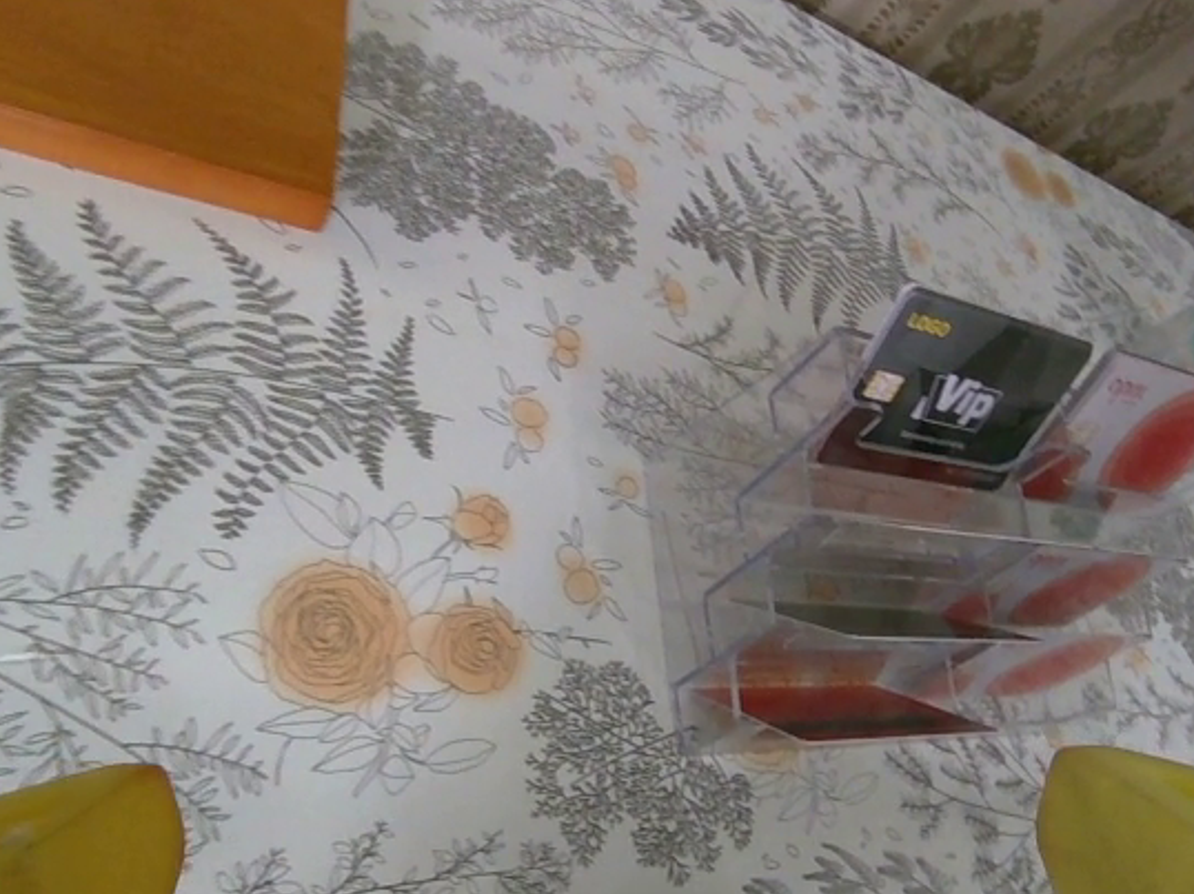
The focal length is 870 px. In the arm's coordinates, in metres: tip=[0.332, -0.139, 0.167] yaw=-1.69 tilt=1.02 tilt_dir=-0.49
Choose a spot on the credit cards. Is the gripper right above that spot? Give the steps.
Credit cards: pixel (973, 393)
Going straight down, the gripper lands at: (293, 864)
Error right in the picture ~ 0.159 m
Error up in the picture ~ 0.128 m
Picture right, in the arm's axes = (cos(yaw), sin(yaw)) = (cos(-1.69), sin(-1.69)) = (-0.119, -0.993)
Picture up, in the arm's axes = (-sin(yaw), cos(yaw)) = (0.993, -0.119)
Move = error right * picture right + error up * picture up = 0.159 * (-0.119, -0.993) + 0.128 * (0.993, -0.119) = (0.108, -0.173) m
Goal = tip + move = (0.332, -0.139) + (0.108, -0.173) = (0.440, -0.312) m
Distance to move = sqrt(0.108**2 + (-0.173)**2) = 0.204 m
Lined up (within 0.02 m)? 0.204 >= 0.02, so no
